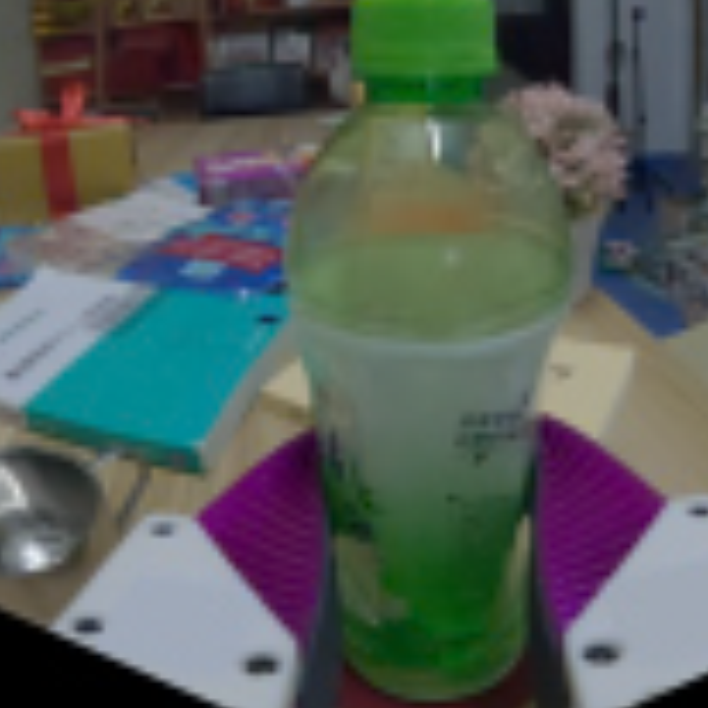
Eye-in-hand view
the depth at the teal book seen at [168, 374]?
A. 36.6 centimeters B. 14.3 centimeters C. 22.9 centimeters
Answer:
A
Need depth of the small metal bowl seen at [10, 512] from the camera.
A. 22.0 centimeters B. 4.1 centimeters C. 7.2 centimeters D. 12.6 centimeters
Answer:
A
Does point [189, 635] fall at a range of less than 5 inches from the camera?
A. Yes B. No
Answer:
A
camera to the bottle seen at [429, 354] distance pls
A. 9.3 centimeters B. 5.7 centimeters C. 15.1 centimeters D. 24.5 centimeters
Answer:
A
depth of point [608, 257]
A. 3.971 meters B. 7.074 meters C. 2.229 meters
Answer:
C
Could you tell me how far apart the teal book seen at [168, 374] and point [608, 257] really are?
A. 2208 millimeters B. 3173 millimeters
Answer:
A
